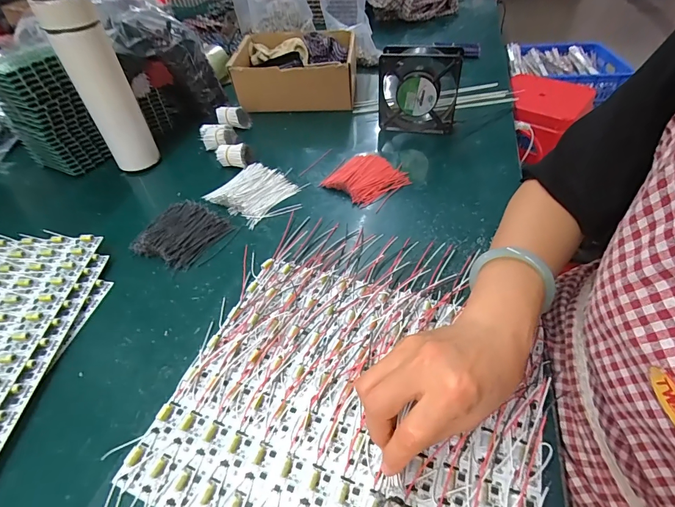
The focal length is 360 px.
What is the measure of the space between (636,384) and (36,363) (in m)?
0.469

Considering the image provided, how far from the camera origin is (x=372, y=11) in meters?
0.997

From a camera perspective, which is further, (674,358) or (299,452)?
(299,452)

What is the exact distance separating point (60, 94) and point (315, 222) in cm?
40.0

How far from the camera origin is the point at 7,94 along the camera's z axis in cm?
46.8

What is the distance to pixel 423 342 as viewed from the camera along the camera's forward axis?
0.802 feet

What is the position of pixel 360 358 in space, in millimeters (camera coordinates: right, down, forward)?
(21, 93, 320)

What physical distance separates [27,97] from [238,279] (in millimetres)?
381

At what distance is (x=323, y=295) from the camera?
0.376 meters

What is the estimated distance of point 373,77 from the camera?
2.500 ft

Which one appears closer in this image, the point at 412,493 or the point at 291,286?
the point at 412,493

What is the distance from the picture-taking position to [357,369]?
1.031ft

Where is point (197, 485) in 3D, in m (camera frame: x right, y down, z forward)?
(-0.103, 0.170, 0.264)

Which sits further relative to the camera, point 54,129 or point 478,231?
point 54,129

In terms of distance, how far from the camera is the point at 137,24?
537mm

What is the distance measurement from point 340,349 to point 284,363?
52 mm

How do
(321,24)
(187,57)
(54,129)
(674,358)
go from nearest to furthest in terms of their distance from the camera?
(674,358)
(54,129)
(187,57)
(321,24)

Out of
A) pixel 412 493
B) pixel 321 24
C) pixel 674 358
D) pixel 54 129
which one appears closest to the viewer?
pixel 674 358

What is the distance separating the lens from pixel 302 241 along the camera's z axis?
43.6cm

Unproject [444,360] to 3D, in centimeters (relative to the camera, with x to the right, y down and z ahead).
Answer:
(6.8, 6.7, 22.8)

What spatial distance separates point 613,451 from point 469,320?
15.6cm

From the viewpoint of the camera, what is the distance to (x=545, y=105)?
1.216 m

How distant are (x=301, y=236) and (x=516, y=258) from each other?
0.239m
